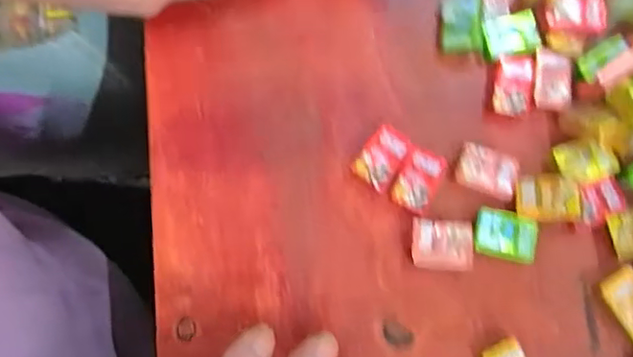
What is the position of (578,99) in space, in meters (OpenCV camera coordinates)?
(0.114, -0.034, 0.247)

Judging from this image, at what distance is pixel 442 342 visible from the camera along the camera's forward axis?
23.8cm

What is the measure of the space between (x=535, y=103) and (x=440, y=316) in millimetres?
102

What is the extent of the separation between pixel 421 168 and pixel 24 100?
0.303m

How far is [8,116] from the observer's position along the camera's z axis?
1.394ft

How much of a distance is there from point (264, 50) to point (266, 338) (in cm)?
12.8

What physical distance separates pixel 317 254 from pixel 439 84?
95 mm

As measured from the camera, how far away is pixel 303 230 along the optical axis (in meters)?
0.248

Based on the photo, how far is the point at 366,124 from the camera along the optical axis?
0.260 meters

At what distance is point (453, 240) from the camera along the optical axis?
0.238 m

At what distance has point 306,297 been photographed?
0.240 metres

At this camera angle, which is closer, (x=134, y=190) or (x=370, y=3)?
(x=370, y=3)

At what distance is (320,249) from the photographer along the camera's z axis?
0.246 metres

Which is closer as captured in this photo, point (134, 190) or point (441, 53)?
point (441, 53)

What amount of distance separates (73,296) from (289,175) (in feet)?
0.507

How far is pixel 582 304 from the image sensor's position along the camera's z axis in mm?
245

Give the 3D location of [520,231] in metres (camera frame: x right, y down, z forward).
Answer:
(0.085, 0.022, 0.237)

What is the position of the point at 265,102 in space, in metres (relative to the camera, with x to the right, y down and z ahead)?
(-0.023, -0.035, 0.260)

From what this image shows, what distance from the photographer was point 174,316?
23.8cm

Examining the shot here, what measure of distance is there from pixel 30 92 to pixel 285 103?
8.56 inches

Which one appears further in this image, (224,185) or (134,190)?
(134,190)
